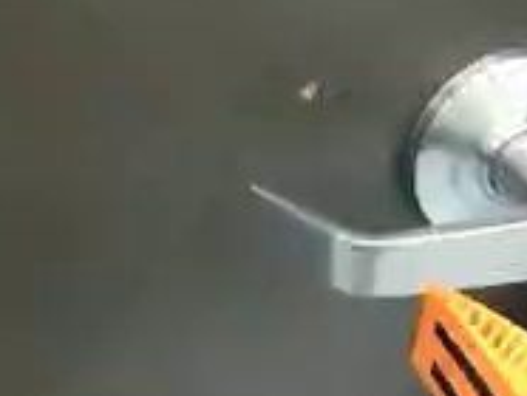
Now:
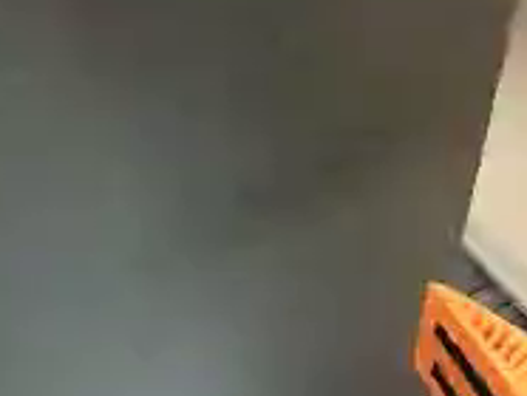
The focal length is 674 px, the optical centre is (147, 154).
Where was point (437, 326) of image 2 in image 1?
on the gripper
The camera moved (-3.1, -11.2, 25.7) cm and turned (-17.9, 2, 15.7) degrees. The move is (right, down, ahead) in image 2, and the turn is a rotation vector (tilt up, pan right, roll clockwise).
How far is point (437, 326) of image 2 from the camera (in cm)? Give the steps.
Same point in image 1: it moves with the camera, so can't triangulate
Depth ≈ 17.2 cm
